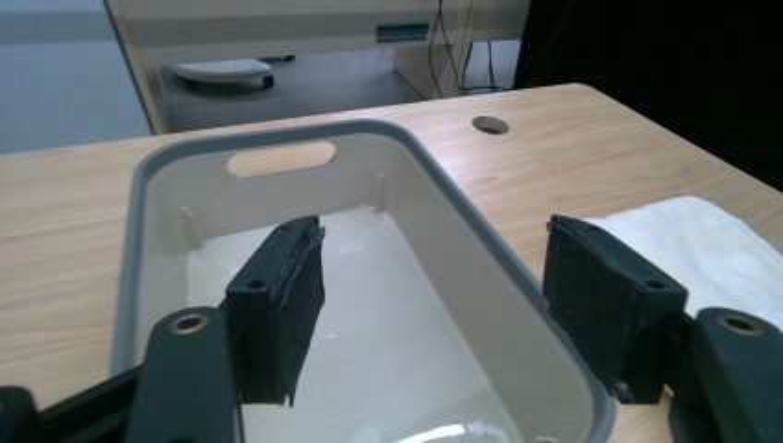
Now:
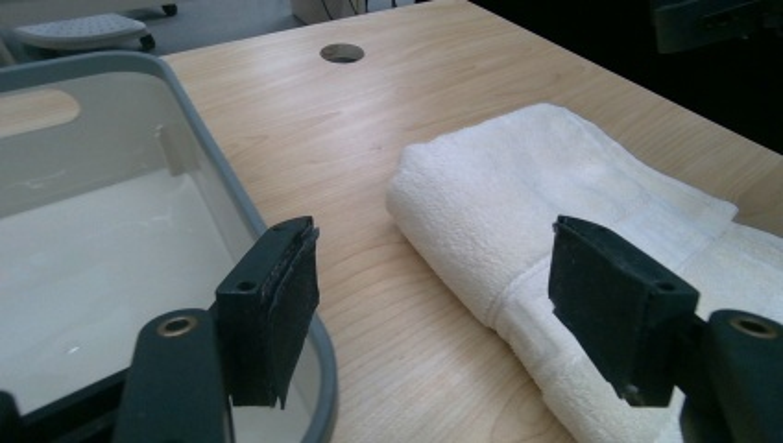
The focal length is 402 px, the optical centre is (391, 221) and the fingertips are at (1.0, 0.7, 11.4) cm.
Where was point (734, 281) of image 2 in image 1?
out of view
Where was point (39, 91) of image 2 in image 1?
[317, 142]
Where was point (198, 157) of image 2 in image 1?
[412, 201]
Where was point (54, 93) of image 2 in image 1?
[325, 144]
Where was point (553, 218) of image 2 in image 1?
[719, 297]
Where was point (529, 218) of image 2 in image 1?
[700, 294]
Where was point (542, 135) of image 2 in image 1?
[695, 224]
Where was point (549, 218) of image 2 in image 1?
[717, 297]
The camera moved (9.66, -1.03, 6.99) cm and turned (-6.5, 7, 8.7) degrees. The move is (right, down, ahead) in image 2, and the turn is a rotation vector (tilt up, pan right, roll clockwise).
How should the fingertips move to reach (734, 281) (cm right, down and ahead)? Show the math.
Match in image 1: out of view, so can't triangulate
Depth by eye ≈ 21.0 cm
Right of the camera ≈ 18.1 cm
Down from the camera ≈ 3.2 cm
From the fingertips = (right, down, depth) - fingertips = (18.1, 3.2, 21.0) - (1.0, 0.7, 11.4) = (17.1, 2.5, 9.6) cm
Between the fingers? no
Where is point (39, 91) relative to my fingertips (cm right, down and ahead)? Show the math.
Match in image 1: (317, 142)
Lens distortion: small
Corrected for the turn = (317, 142) rotated by (6.5, -7, -8.7) degrees = (246, 107)
Parallax in x = 246 - 39 = 207 px
Pixels from centre = 246 - 391 = -145 px
Depth = (focal length * move right - pixels from centre * move ahead) / parallax = (402 * 9.66 - (-145) * 6.99) / 207 = (3883.32 - (-1013.55)) / 207 = 4896.87 / 207 = 23.7 cm
Right of the camera ≈ -21.0 cm
Down from the camera ≈ -7.7 cm
From the fingertips = (right, down, depth) - fingertips = (-21.0, -7.7, 23.7) - (1.0, 0.7, 11.4) = (-22.0, -8.4, 12.3) cm
Between the fingers? no
